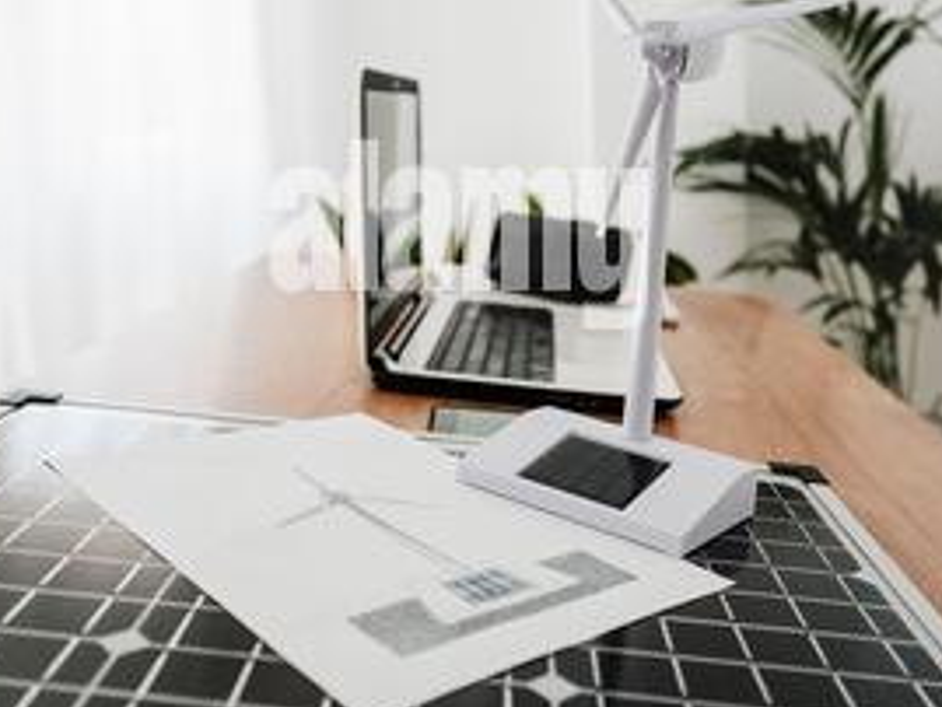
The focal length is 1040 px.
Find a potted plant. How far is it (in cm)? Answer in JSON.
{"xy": [870, 190], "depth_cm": 154.5}
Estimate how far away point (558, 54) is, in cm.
191.9
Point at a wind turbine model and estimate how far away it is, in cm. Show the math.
Pixel: (586, 446)
Opposite edges: (607, 530), (691, 19)
Apparent size = sqrt((691 - 607)^2 + (530 - 19)^2) = 518 px
Real size: about 28.7 cm
Distance from the camera = focal length * real size / apparent size = 1040 * 28.7 / 518 = 57.6 cm
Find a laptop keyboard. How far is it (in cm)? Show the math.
Pixel: (495, 344)
Opposite edges: (439, 341), (551, 344)
Apparent size = sqrt((551 - 439)^2 + (344 - 341)^2) = 112 px
Real size: about 9.9 cm
Distance from the camera = focal length * real size / apparent size = 1040 * 9.9 / 112 = 91.9 cm
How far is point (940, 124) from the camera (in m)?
1.717
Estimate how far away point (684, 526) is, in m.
0.535
